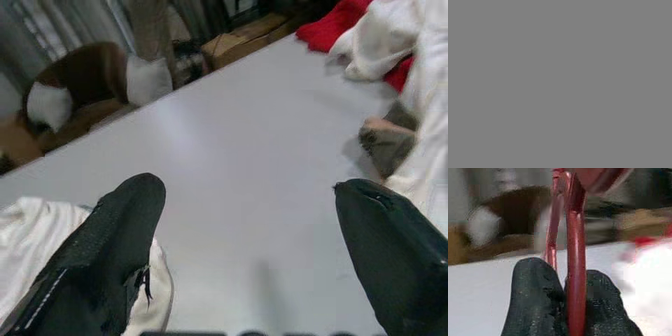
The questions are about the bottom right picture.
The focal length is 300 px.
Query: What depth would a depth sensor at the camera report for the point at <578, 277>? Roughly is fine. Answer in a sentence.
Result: It's 7 centimetres away.
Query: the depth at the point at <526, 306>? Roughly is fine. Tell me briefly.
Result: Maybe 7 centimetres.
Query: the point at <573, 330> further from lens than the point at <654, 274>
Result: No
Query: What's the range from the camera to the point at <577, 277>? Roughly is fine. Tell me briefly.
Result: Maybe 7 centimetres.
